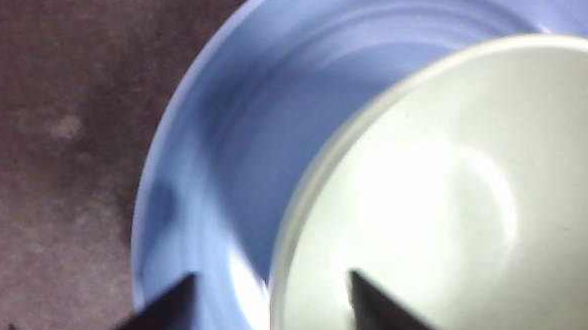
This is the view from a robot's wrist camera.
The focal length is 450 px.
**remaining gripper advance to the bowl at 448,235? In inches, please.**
1.7 in

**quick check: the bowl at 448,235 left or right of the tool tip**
Right

